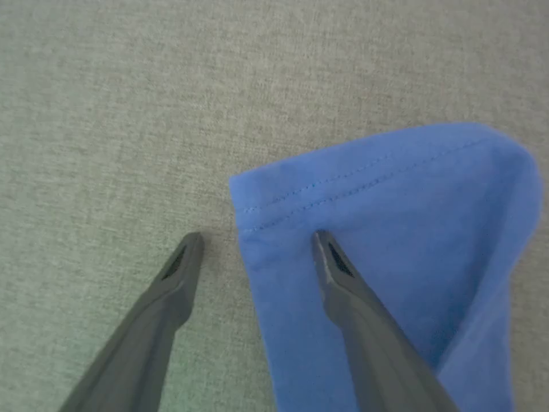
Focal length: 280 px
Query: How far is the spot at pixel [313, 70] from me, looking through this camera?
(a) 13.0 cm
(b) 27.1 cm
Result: (a)
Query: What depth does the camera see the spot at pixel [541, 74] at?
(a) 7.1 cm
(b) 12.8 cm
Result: (b)
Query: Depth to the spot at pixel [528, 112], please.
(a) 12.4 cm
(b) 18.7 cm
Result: (a)
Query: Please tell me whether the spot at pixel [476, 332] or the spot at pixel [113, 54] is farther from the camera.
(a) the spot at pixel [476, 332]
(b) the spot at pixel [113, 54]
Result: (b)
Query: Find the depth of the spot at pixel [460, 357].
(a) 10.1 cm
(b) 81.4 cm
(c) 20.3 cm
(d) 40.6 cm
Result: (a)
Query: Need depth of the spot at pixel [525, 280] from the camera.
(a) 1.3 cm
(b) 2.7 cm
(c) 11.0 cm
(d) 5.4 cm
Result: (c)
